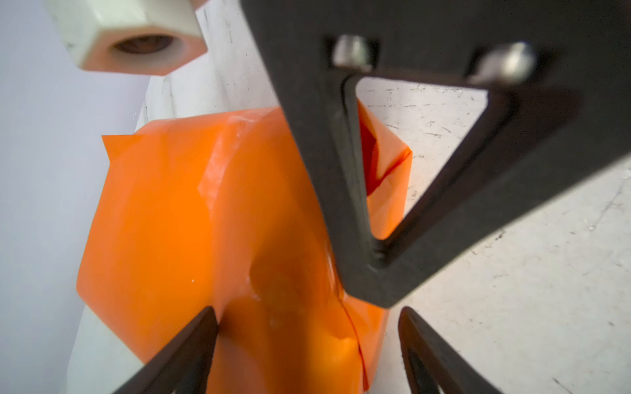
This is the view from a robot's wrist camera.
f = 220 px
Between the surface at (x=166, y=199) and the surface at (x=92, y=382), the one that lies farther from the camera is the surface at (x=92, y=382).
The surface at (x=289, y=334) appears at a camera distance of 3 inches.
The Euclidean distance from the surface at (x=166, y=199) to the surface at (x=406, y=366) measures 5 inches.
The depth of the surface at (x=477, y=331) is 5 inches.
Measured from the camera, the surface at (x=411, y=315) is 3 inches away.
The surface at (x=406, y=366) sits 3 inches from the camera.
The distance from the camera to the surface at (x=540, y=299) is 4 inches.
